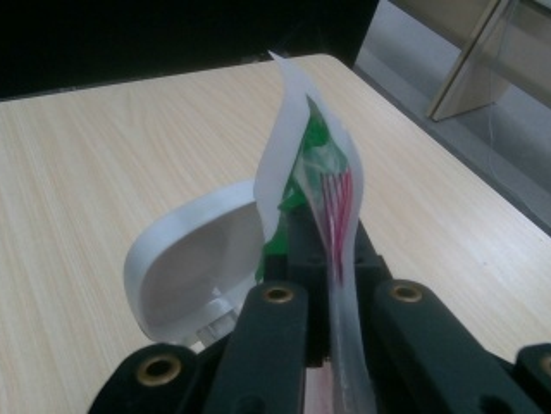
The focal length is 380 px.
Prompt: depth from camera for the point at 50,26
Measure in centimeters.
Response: 74.1

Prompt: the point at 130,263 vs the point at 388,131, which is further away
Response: point at 388,131

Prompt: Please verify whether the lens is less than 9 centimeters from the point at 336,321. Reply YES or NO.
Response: YES

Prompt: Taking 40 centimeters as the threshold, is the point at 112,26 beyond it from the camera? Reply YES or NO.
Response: YES

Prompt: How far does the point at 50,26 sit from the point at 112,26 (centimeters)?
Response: 11.7

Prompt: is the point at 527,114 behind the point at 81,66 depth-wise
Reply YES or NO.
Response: YES

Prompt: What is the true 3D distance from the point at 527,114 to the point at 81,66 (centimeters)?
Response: 221.2

